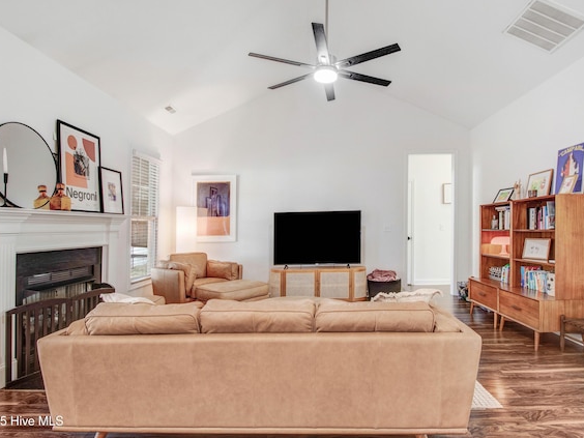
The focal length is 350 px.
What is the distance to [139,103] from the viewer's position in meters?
4.57

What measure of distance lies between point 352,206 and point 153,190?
3.16m

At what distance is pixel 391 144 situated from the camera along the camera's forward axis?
577cm

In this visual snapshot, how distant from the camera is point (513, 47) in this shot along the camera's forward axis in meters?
3.49

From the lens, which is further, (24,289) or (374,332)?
(24,289)

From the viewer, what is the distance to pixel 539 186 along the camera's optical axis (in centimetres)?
383

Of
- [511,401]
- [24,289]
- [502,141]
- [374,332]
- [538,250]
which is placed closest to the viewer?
[374,332]

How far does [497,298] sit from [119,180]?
4682 mm

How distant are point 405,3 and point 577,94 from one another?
1.94m

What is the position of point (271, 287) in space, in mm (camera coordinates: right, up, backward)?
(-303, -1033, -5248)

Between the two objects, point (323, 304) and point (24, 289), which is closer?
point (323, 304)

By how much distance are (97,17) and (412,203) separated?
18.6 feet

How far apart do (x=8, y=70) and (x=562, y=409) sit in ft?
15.5

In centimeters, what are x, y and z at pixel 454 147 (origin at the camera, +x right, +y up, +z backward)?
(269, 119, -570)

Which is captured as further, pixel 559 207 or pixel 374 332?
pixel 559 207

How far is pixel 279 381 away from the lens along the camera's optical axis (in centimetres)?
168

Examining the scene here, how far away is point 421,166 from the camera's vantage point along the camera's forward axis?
6.73 metres

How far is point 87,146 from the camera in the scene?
12.3 feet

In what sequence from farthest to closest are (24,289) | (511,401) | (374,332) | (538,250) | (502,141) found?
(502,141) → (538,250) → (24,289) → (511,401) → (374,332)

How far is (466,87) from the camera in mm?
4583

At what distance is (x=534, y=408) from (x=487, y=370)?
0.61 metres

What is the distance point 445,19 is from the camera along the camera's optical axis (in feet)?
11.4

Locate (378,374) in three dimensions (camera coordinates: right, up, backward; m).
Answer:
(0.42, -0.75, -1.66)
